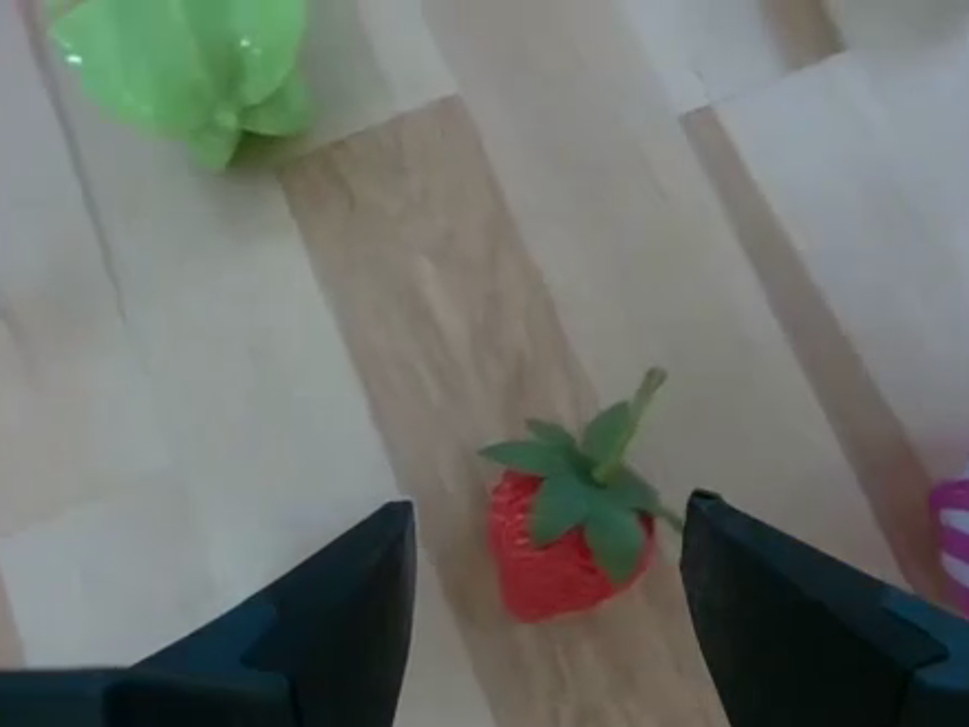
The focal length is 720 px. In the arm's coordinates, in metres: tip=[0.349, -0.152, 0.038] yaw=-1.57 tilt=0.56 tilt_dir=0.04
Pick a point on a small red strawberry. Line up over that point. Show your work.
Small red strawberry: pixel (570, 531)
Spot straight below the gripper: (538, 533)
Offset right in the image ≈ 0.005 m
Offset up in the image ≈ 0.001 m
Image right, in the arm's axes = (cos(yaw), sin(yaw)) = (cos(-1.57), sin(-1.57)) = (0.001, -1.000)
Image up, in the arm's axes = (-sin(yaw), cos(yaw)) = (1.000, 0.001)
Move = offset right × image right + offset up × image up = 0.005 × (0.001, -1.000) + 0.001 × (1.000, 0.001) = (0.001, -0.005) m
Target = tip + move = (0.349, -0.152) + (0.001, -0.005) = (0.350, -0.157) m
Length of the move = √(0.001² + (-0.005)²) = 0.005 m
Lined up before the move (within 0.02 m)? 0.005 < 0.02, so yes
